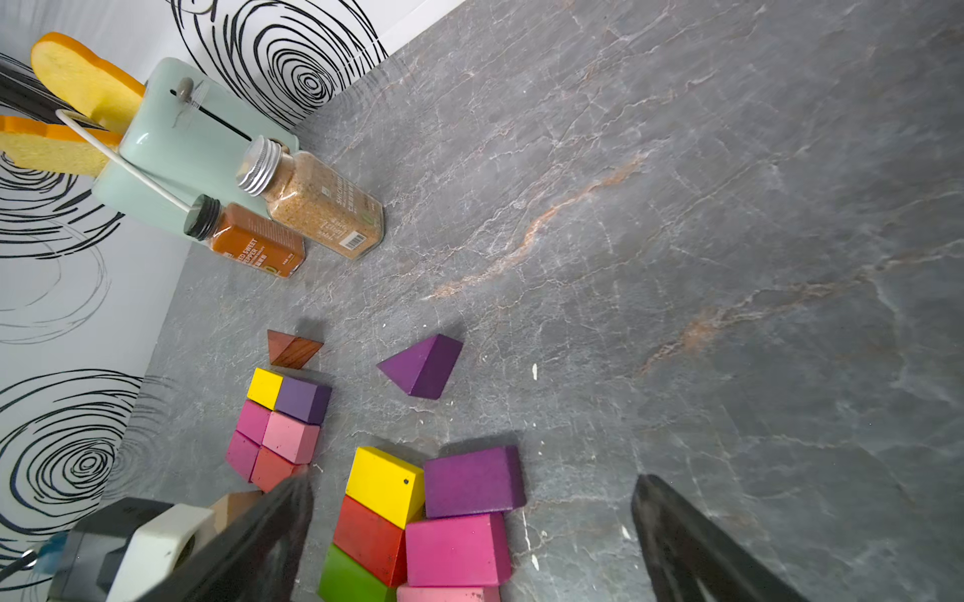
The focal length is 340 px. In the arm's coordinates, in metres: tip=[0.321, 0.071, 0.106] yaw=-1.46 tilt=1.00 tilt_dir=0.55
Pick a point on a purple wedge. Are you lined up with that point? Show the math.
Purple wedge: at (424, 367)
Going straight down, the gripper lands at: (583, 475)
Offset right in the image ≈ -0.084 m
Offset up in the image ≈ 0.056 m
Image right, in the arm's axes = (cos(yaw), sin(yaw)) = (cos(-1.46), sin(-1.46)) = (0.111, -0.994)
Image up, in the arm's axes = (-sin(yaw), cos(yaw)) = (0.994, 0.111)
Move = offset right × image right + offset up × image up = -0.084 × (0.111, -0.994) + 0.056 × (0.994, 0.111) = (0.046, 0.090) m
Target = tip + move = (0.321, 0.071) + (0.046, 0.090) = (0.367, 0.161) m
Length of the move = √(0.046² + 0.090²) = 0.101 m
Lined up (within 0.02 m)? 0.101 ≥ 0.02, so no
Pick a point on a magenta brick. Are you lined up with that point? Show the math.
Magenta brick: at (456, 548)
Going straight down, the gripper lands at: (583, 475)
Offset right in the image ≈ -0.067 m
Offset up in the image ≈ -0.035 m
Image right, in the arm's axes = (cos(yaw), sin(yaw)) = (cos(-1.46), sin(-1.46)) = (0.111, -0.994)
Image up, in the arm's axes = (-sin(yaw), cos(yaw)) = (0.994, 0.111)
Move = offset right × image right + offset up × image up = -0.067 × (0.111, -0.994) + (-0.035) × (0.994, 0.111) = (-0.042, 0.063) m
Target = tip + move = (0.321, 0.071) + (-0.042, 0.063) = (0.279, 0.134) m
Length of the move = √((-0.042)² + 0.063²) = 0.076 m
Lined up (within 0.02 m)? 0.076 ≥ 0.02, so no
